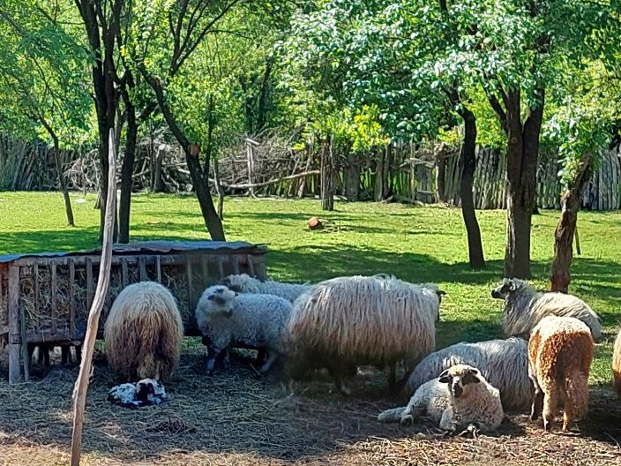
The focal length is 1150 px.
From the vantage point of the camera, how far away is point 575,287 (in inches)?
561

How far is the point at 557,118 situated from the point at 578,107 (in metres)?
0.70

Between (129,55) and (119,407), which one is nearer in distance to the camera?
(119,407)

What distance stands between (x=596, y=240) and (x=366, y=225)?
5087 millimetres

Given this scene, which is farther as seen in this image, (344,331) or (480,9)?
(480,9)

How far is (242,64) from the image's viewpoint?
107 ft

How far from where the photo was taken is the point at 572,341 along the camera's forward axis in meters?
7.77

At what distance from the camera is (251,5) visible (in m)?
17.9

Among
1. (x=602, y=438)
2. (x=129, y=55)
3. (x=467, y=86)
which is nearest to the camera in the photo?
(x=602, y=438)

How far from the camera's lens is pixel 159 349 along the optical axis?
9131 millimetres

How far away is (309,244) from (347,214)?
23.7ft

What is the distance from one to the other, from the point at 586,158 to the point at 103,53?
27.1 ft

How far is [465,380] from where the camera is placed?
774 cm

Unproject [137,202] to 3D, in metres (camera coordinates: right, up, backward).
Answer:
(-4.56, 0.80, -30.58)

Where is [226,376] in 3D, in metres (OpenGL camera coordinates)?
(-0.71, -1.21, -9.71)

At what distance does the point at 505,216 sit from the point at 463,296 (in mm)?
13371

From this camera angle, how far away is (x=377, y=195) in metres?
32.4

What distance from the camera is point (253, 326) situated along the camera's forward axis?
32.0 feet

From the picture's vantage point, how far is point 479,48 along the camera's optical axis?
11447mm

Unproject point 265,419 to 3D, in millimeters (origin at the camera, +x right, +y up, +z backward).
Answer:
(-316, -1325, -8141)

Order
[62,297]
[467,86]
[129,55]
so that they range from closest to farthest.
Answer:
[62,297]
[467,86]
[129,55]

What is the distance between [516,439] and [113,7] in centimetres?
1133

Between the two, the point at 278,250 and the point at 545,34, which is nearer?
the point at 545,34
